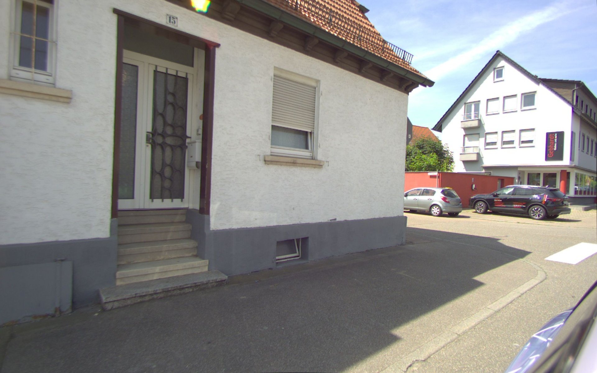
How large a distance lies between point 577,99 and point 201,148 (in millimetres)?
30369

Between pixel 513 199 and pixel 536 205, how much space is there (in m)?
1.03

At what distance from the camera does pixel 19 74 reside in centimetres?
307

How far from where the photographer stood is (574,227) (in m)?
12.1

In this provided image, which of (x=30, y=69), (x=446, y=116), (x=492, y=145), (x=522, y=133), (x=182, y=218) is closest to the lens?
(x=30, y=69)

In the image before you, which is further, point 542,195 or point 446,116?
point 446,116

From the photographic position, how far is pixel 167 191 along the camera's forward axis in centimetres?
459

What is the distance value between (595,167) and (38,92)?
38.1 m

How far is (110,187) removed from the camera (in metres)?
3.50

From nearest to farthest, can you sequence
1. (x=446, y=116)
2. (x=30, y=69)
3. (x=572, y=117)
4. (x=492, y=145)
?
(x=30, y=69)
(x=572, y=117)
(x=492, y=145)
(x=446, y=116)

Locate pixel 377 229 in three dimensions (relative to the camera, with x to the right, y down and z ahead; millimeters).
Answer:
(1769, 942, 6546)

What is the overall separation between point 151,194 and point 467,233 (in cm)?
887

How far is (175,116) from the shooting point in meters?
4.67

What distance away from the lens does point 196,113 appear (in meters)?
4.81

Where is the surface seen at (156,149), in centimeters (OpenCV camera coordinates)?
(-201, -48, 451)

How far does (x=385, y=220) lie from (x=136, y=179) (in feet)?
16.2

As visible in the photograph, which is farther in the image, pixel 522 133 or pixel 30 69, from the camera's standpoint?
pixel 522 133

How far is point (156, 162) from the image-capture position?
4.54m

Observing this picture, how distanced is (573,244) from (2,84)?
37.6ft

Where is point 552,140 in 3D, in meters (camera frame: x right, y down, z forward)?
(18.87, -3.01, 22.63)

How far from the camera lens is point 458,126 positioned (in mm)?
28034

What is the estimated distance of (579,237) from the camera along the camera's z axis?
9178 mm

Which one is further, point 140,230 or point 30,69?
point 140,230
